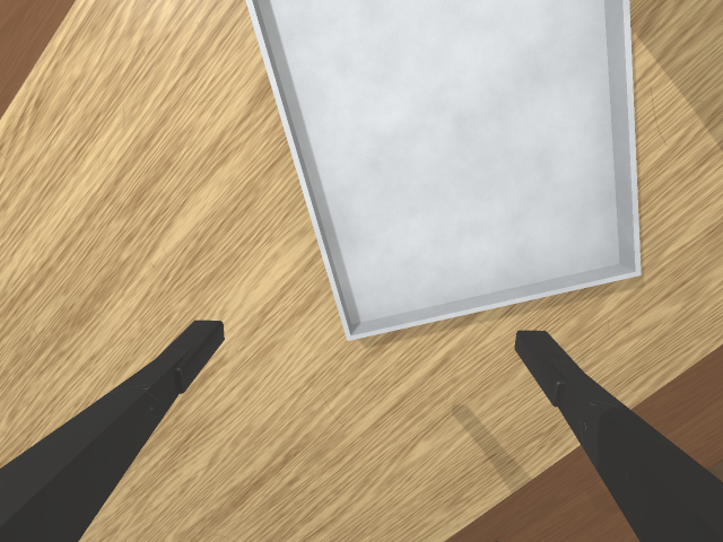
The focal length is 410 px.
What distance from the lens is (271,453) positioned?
42.6 centimetres

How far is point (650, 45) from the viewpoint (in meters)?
0.303

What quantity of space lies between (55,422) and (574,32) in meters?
0.576

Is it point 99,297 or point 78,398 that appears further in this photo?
point 78,398

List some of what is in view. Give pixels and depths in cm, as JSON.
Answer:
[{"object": "tray", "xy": [458, 148], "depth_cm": 32.4}]

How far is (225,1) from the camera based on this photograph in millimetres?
297

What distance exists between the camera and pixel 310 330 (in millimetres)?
380

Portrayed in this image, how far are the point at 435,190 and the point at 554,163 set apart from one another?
0.312 ft

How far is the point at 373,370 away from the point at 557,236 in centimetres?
20.2

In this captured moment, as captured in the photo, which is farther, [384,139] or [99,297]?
[99,297]

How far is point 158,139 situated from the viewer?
0.327m

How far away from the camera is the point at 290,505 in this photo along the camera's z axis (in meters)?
0.448

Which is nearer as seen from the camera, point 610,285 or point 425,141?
point 425,141

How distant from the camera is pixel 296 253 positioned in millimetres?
356

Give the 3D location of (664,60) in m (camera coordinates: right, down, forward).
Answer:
(0.224, -0.156, 0.306)

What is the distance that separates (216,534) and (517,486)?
0.336m

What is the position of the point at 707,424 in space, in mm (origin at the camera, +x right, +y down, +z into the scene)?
(953, 421, 1137)

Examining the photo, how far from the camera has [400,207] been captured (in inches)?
13.37
